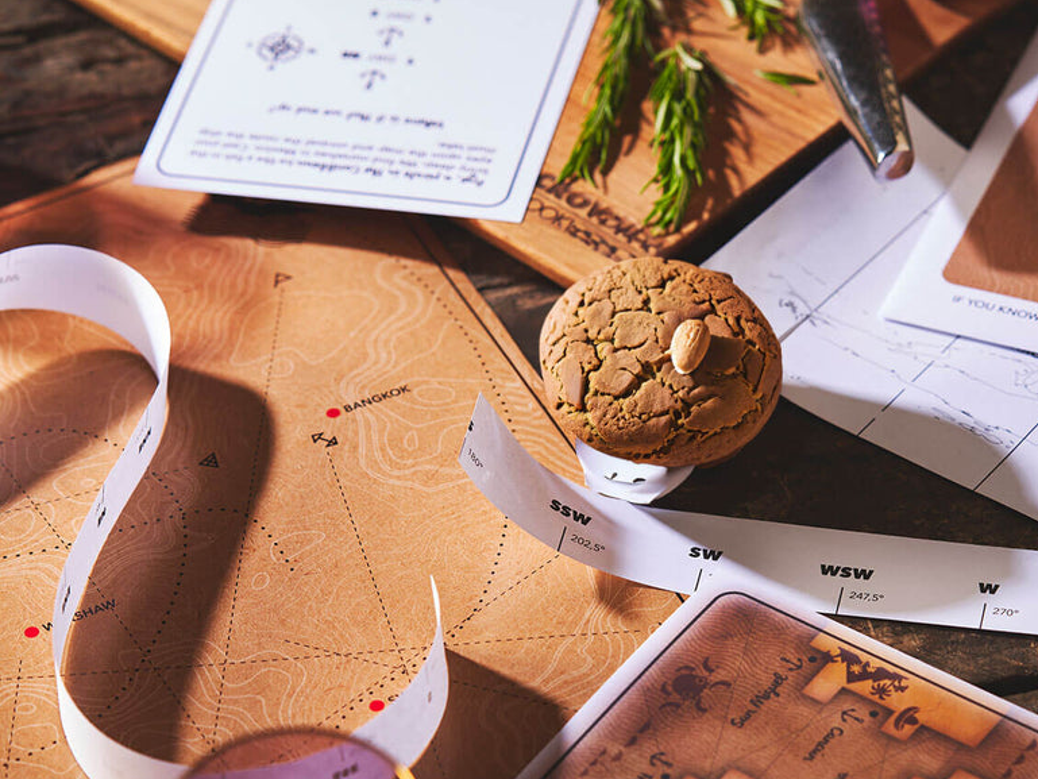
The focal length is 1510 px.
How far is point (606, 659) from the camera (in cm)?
39.0
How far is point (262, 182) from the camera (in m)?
0.482
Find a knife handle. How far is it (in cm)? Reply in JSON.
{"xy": [859, 68], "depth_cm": 48.0}
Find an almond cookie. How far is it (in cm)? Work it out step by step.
Position in the image: (659, 363)
Opposite edges: (539, 339), (778, 385)
Span in the image = sqrt((778 - 539)^2 + (385 - 339)^2) = 243 px
Physical span ≈ 6.4 cm
Distance from the camera = focal length * physical span / span in the image = 1510 * 6.4 / 243 = 39.8 cm
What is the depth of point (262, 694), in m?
0.386
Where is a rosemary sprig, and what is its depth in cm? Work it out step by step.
Position in the image: (679, 130)
Opposite edges: (667, 231), (687, 43)
Span in the image = sqrt((687 - 667)^2 + (231 - 43)^2) = 189 px
Physical span ≈ 6.0 cm
Distance from the camera = focal length * physical span / span in the image = 1510 * 6.0 / 189 = 47.9 cm
